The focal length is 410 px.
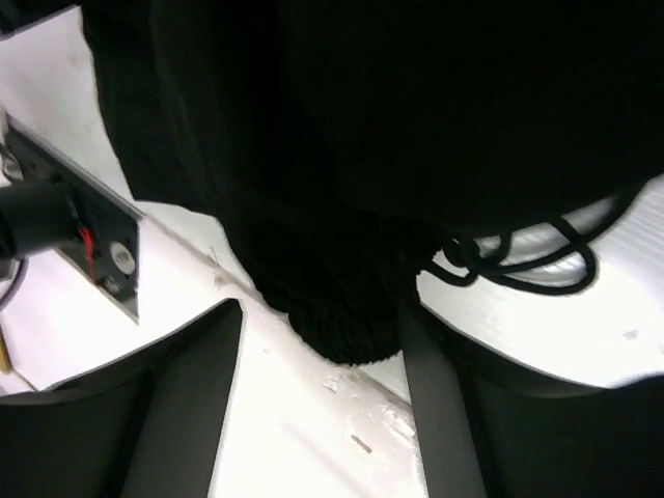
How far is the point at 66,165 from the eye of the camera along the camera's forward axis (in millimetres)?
364

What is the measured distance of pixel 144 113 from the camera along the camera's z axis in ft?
0.790

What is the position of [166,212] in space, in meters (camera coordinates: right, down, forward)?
(-0.129, -0.031, 0.314)

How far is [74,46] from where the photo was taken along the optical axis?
0.302 meters

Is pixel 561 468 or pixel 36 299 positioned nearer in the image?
pixel 561 468

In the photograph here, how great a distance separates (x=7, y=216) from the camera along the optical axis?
0.321 meters

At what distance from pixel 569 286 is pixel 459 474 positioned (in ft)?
0.427

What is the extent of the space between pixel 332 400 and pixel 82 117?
29.7cm

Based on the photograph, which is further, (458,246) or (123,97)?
(123,97)

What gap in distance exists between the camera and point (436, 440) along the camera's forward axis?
3.63 inches

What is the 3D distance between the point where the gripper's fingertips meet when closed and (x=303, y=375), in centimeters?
16.4

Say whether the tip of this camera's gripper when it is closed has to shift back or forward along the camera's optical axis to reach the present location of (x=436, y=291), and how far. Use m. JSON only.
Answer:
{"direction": "forward", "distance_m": 0.065}

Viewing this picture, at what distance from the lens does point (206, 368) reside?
104 millimetres

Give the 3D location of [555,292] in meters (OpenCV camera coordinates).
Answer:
(0.098, 0.018, 0.179)

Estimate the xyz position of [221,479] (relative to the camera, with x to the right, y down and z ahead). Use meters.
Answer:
(-0.120, 0.242, 0.432)

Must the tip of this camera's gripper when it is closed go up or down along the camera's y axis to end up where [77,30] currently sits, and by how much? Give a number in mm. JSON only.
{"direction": "up", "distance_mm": 179}

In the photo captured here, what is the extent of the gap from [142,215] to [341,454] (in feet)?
0.800

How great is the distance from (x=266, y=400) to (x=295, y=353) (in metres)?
0.070

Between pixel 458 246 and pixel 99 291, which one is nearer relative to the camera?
pixel 458 246

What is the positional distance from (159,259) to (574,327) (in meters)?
0.301

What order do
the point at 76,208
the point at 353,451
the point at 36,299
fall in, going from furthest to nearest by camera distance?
the point at 36,299 > the point at 76,208 > the point at 353,451

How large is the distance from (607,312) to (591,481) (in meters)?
0.159

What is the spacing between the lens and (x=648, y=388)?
0.033 m

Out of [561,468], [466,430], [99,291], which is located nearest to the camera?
[561,468]

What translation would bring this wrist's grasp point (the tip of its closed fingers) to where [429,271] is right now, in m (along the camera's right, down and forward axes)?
(0.053, -0.010, 0.057)

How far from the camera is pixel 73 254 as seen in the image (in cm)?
42.1

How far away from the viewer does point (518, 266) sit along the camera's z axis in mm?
182
